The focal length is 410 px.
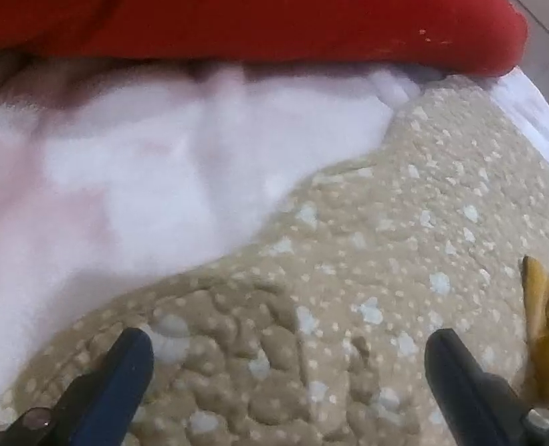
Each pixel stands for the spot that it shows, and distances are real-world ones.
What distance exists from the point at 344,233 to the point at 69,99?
152 millimetres

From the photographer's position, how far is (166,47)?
186 mm

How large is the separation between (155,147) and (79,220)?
5.6cm

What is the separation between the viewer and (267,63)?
0.269 meters

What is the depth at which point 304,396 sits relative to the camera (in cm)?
14.0

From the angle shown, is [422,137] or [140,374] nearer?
[140,374]

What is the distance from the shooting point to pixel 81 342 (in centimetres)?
11.1

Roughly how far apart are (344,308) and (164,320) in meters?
0.082

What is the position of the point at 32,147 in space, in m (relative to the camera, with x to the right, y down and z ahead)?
(-0.101, -0.031, 0.148)

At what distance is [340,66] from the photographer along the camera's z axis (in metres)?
0.329

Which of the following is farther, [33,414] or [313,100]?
[313,100]

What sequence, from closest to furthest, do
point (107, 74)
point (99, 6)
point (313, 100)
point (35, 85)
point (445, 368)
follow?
point (445, 368)
point (99, 6)
point (35, 85)
point (107, 74)
point (313, 100)

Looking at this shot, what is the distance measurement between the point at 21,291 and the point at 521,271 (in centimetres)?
34.5

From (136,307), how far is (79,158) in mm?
75

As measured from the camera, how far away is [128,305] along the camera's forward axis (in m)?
0.127

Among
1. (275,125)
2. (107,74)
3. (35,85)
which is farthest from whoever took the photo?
(275,125)

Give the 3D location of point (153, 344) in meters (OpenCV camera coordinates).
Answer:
(-0.039, 0.038, 0.123)

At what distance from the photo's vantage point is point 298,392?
0.458 ft

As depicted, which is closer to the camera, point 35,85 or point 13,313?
point 13,313

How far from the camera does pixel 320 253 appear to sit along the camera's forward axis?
18.8cm

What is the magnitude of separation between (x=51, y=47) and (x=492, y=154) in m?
0.421

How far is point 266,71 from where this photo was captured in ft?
0.864

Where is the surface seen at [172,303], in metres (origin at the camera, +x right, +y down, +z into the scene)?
(-0.035, 0.027, 0.135)
